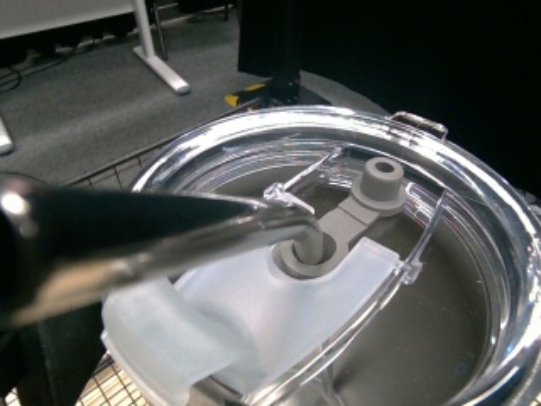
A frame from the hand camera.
Which is farther out, the point at (274, 36) or the point at (93, 122)? The point at (93, 122).
Between the point at (125, 66) and the point at (93, 137), which is nearer the lens? The point at (93, 137).
Report the depth value at the point at (120, 127). Approx. 1.49 m.
Where along the depth axis is the point at (215, 49), counting from the camera? Approx. 1.98 m.
What's the straight distance from the point at (93, 137) over to the point at (93, 122)? Approx. 0.10 m.
